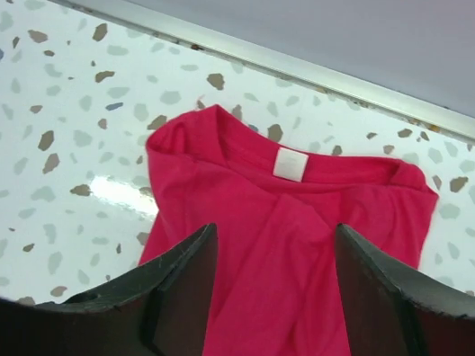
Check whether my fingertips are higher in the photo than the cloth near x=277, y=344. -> Yes.
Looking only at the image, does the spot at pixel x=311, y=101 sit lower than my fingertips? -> No.
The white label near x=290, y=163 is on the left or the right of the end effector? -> Right, that's it.
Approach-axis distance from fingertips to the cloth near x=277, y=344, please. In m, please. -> About 0.008 m, forward only.
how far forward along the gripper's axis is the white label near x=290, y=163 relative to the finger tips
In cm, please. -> 14.3 cm.
